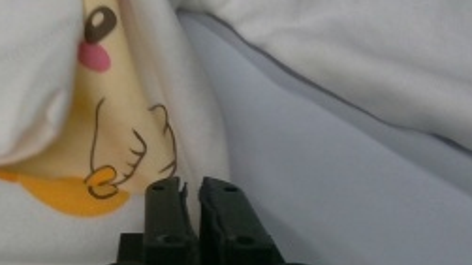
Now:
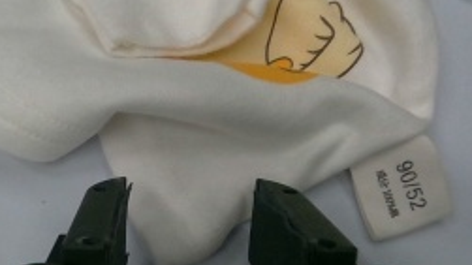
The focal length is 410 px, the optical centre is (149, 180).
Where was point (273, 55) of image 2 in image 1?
[98, 160]
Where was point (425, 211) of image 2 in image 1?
out of view
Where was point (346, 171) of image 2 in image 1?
out of view
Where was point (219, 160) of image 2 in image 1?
out of view
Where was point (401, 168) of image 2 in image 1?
out of view
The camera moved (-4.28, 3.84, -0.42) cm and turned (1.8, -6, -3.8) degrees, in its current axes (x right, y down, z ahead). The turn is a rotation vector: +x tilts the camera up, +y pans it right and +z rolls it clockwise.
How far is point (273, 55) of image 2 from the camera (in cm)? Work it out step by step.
In image 1: (98, 160)
Lens distortion: small
With the camera's turn undone = (98, 160) rotated by (-1.8, 6, 3.8) degrees = (142, 171)
Parallax in x = 142 - 273 = -131 px
Pixels from centre = 142 - 149 = -7 px
Depth = (focal length * move right - pixels from centre * move ahead) / parallax = (410 * (-4.28) - (-7) * (-0.42)) / (-131) = (-1754.8 - 2.94) / (-131) = -1757.74 / (-131) = 13.4 cm
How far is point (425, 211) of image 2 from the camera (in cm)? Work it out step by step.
In image 1: out of view, so can't triangulate
Depth by eye: about 11.0 cm
